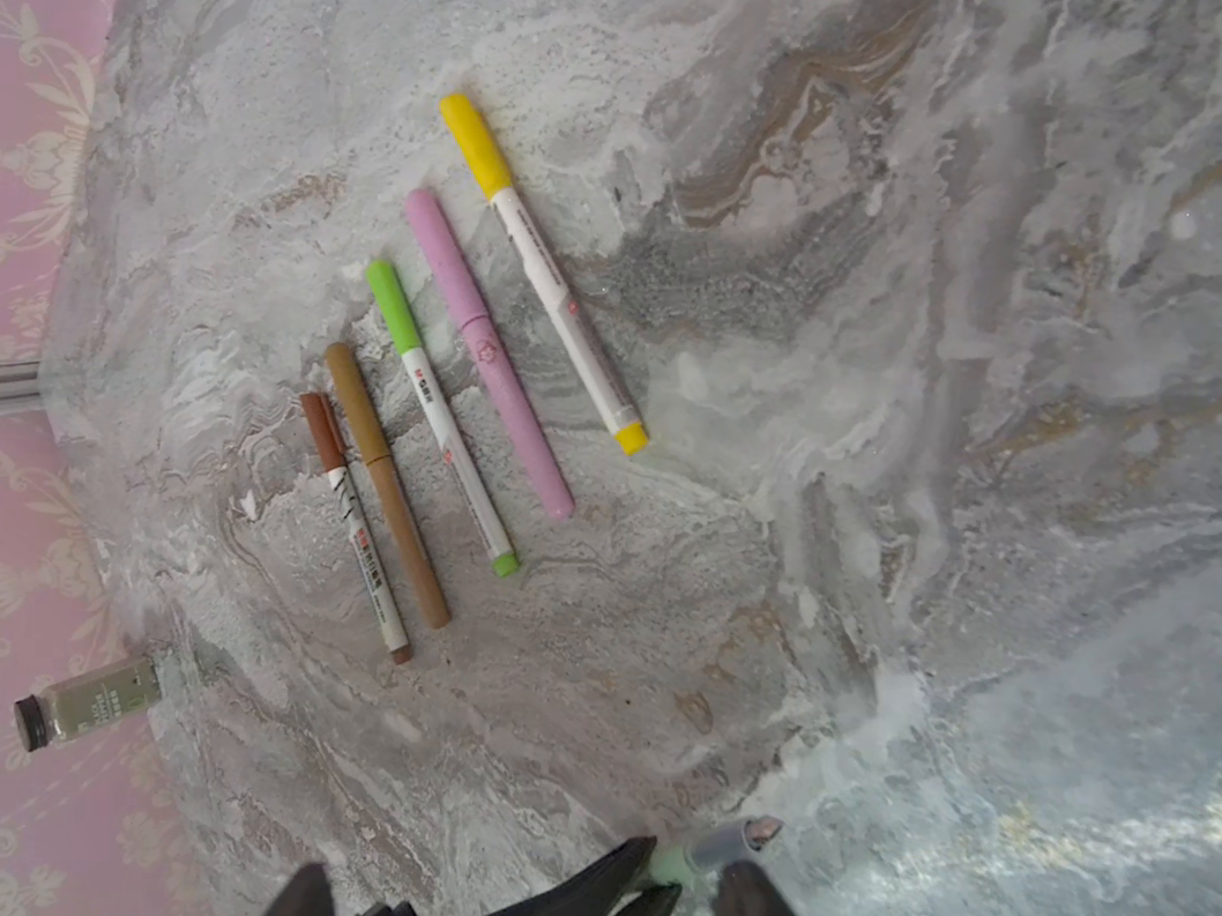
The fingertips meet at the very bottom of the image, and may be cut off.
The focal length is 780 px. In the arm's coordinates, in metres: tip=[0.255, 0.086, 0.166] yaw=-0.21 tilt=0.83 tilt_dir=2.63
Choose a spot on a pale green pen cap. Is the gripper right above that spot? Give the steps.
Pale green pen cap: pixel (388, 291)
Spot straight below the gripper: (952, 560)
Offset right in the image ≈ -0.232 m
Offset up in the image ≈ 0.058 m
Image right, in the arm's axes = (cos(yaw), sin(yaw)) = (cos(-0.21), sin(-0.21)) = (0.978, -0.208)
Image up, in the arm's axes = (-sin(yaw), cos(yaw)) = (0.208, 0.978)
Move = offset right × image right + offset up × image up = -0.232 × (0.978, -0.208) + 0.058 × (0.208, 0.978) = (-0.215, 0.105) m
New position = tip + move = (0.255, 0.086) + (-0.215, 0.105) = (0.040, 0.191) m
Length of the move = √((-0.215)² + 0.105²) = 0.239 m
Lined up (within 0.02 m)? 0.239 ≥ 0.02, so no
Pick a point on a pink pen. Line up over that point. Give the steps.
Pink pen: pixel (426, 218)
Spot straight below the gripper: (952, 560)
Offset right in the image ≈ -0.200 m
Offset up in the image ≈ 0.085 m
Image right, in the arm's axes = (cos(yaw), sin(yaw)) = (cos(-0.21), sin(-0.21)) = (0.978, -0.208)
Image up, in the arm's axes = (-sin(yaw), cos(yaw)) = (0.208, 0.978)
Move = offset right × image right + offset up × image up = -0.200 × (0.978, -0.208) + 0.085 × (0.208, 0.978) = (-0.178, 0.125) m
New position = tip + move = (0.255, 0.086) + (-0.178, 0.125) = (0.077, 0.211) m
Length of the move = √((-0.178)² + 0.125²) = 0.218 m
Lined up before the move (within 0.02 m)? 0.218 ≥ 0.02, so no
